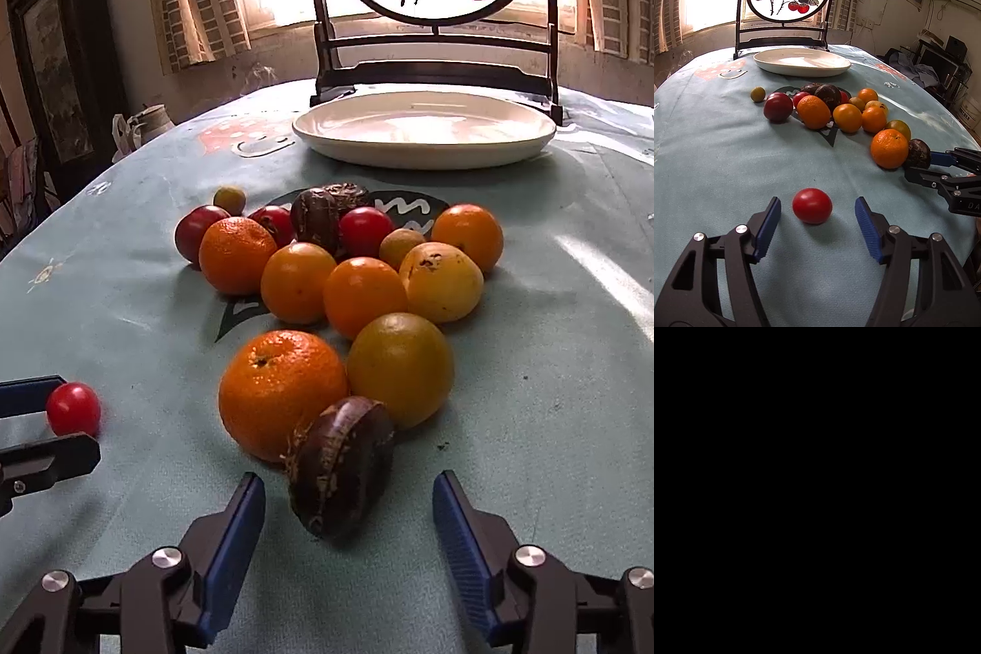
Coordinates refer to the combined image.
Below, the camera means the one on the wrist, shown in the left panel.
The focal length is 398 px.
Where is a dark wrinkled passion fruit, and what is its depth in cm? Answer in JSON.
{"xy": [342, 469], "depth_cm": 9.7}
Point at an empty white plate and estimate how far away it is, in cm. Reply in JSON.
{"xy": [424, 129], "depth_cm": 35.3}
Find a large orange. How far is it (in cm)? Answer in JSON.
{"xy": [282, 393], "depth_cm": 11.9}
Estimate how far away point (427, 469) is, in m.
0.132
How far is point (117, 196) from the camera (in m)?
0.363
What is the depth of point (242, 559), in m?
0.094
